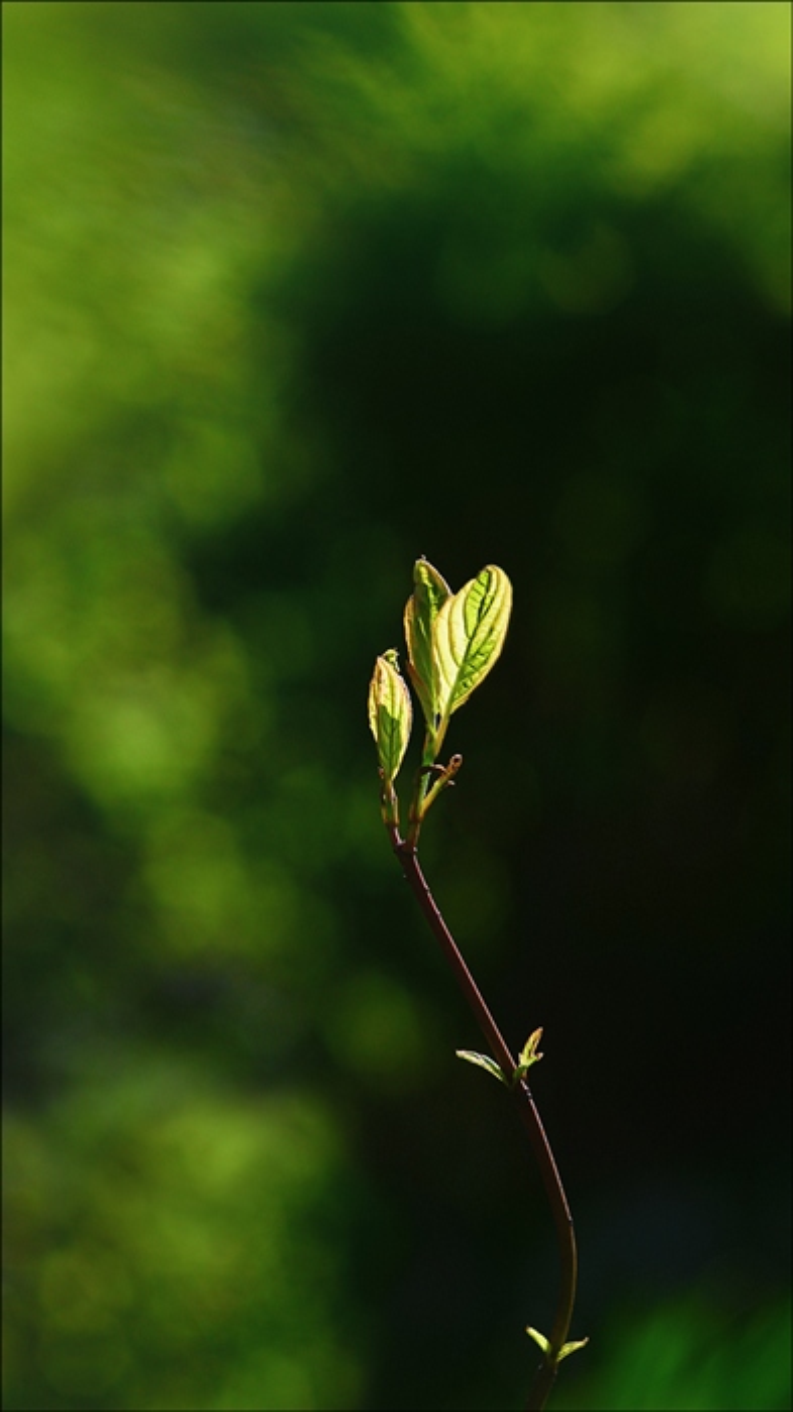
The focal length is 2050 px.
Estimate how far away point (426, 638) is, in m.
0.364
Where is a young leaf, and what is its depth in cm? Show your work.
Position in the image: (422, 636)
Edges: (424, 559), (428, 729)
Apparent size = sqrt((428 - 424)^2 + (729 - 559)^2) = 170 px
Physical size: about 3.0 cm
Depth = focal length * physical size / apparent size = 2050 * 3.0 / 170 = 36.2 cm
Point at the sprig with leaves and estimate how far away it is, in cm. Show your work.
Position in the image: (442, 686)
Edges: (418, 559), (545, 1400)
Apparent size = sqrt((545 - 418)^2 + (1400 - 559)^2) = 851 px
Physical size: about 15.0 cm
Depth = focal length * physical size / apparent size = 2050 * 15.0 / 851 = 36.1 cm
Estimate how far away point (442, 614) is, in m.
0.359
